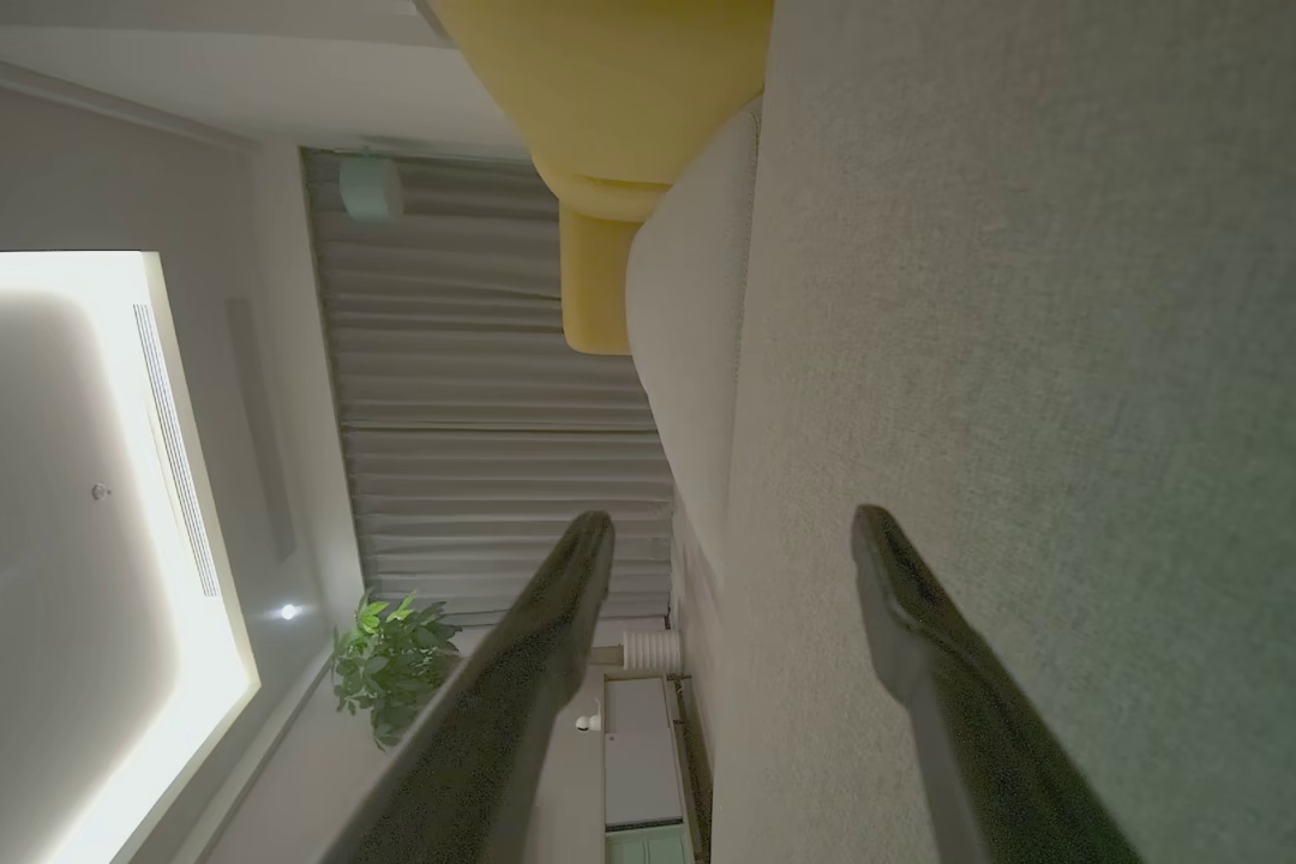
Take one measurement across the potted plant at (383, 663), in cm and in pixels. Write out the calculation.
True span ≈ 73.1 cm
Edges: (348, 711), (428, 604)
Span in pixels = √((428 - 348)² + (711 - 604)²) = 134 px
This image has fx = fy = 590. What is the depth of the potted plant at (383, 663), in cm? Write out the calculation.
Distance = focal length · true span / span in pixels = 590 · 73.1 / 134 = 321.9 cm
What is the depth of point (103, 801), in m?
2.178
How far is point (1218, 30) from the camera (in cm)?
9.2
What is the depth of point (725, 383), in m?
0.635
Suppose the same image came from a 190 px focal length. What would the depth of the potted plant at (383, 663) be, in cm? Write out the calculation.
Distance = focal length · true span / span in pixels = 190 · 73.1 / 134 = 103.6 cm
